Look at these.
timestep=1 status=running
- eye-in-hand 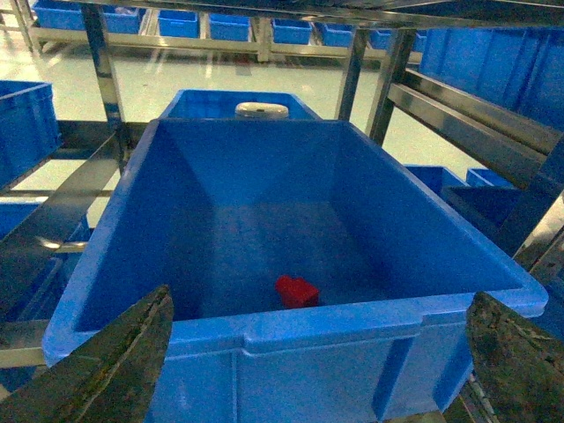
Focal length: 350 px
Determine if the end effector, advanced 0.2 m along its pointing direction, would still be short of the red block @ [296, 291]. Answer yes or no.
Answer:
Yes
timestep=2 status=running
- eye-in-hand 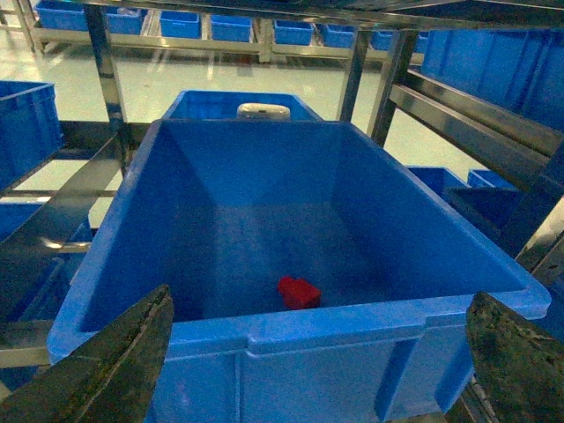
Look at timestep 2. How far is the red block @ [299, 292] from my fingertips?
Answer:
~0.37 m
